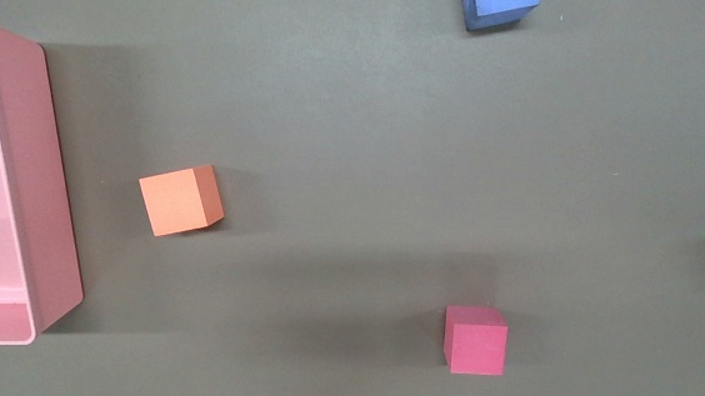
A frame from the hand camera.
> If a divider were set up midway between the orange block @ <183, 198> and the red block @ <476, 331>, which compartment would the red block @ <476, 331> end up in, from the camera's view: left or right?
right
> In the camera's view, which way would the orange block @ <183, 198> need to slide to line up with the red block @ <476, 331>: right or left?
right
